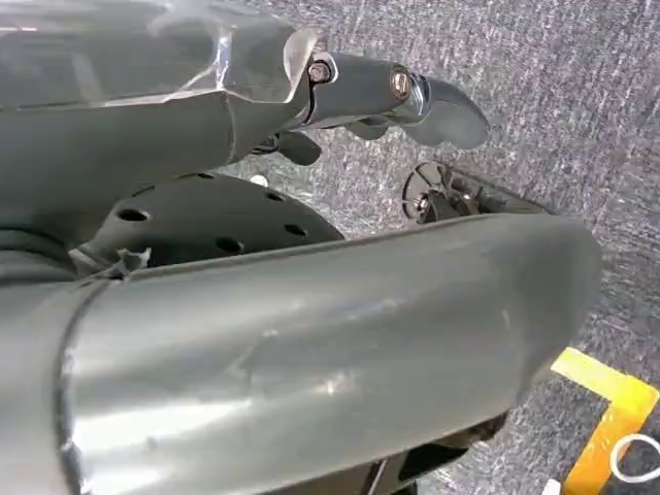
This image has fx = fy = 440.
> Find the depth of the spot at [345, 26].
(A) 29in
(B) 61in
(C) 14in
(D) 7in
(A) 29in
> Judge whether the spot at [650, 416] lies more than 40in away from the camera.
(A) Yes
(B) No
(B) No
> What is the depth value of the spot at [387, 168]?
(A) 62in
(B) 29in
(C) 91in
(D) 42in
(B) 29in
